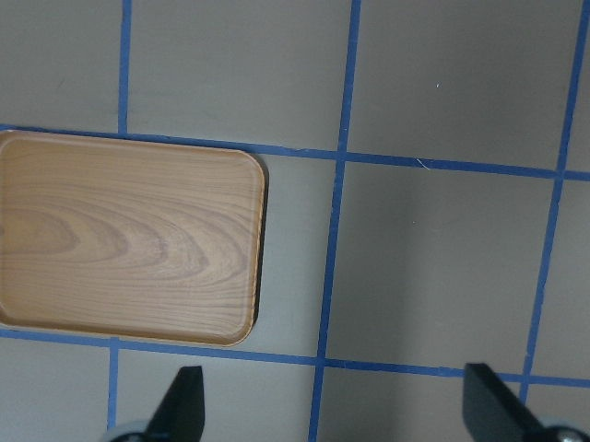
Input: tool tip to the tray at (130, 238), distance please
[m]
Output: 0.385
